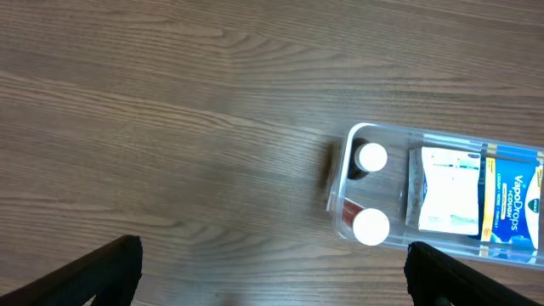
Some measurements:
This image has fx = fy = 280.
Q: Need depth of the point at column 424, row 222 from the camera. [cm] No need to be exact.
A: 36 centimeters
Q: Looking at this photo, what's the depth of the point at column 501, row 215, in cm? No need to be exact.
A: 35 centimeters
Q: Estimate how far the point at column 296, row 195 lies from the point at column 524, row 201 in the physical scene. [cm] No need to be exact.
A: 30 centimeters
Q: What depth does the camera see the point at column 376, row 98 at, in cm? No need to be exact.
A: 40 centimeters
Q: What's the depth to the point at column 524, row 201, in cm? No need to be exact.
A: 36 centimeters
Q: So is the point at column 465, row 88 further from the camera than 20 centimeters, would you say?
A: yep
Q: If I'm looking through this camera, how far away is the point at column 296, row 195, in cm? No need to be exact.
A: 40 centimeters
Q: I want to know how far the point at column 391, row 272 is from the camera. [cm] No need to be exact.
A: 40 centimeters
